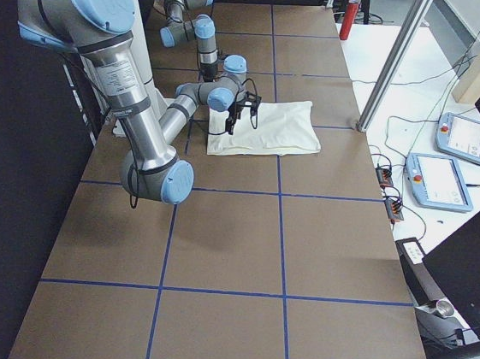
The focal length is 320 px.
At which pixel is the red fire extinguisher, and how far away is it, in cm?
(351, 12), 195.7 cm
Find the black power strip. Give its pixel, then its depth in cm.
(394, 205), 128.3 cm
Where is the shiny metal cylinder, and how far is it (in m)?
(443, 308), 1.060 m
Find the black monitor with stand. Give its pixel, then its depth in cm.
(463, 265), 87.3 cm
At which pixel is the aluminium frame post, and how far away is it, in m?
(417, 12), 1.016 m
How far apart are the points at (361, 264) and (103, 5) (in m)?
1.018
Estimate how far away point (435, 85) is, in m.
1.805
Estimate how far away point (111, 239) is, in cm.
112.0
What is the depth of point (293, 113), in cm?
145.9
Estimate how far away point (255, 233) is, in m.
1.133
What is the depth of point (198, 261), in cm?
107.3
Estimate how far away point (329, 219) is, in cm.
117.1
